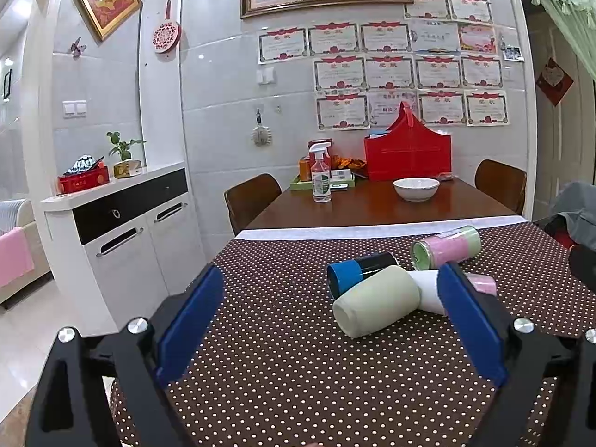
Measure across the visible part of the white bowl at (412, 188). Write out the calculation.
Physical size ≈ 14.8 cm
Edge pixels: (395, 189), (437, 189)
Size in the image = 437 − 395 = 42 px
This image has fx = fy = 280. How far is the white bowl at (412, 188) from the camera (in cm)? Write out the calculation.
Distance = focal length × physical size ÷ size in the image = 280 × 14.8 ÷ 42 = 98.7 cm
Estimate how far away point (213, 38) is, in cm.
142.9
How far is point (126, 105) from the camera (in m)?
1.419
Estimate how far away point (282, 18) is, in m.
1.374
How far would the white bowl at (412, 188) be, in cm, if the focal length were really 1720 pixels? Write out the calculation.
Distance = focal length × physical size ÷ size in the image = 1720 × 14.8 ÷ 42 = 606.1 cm
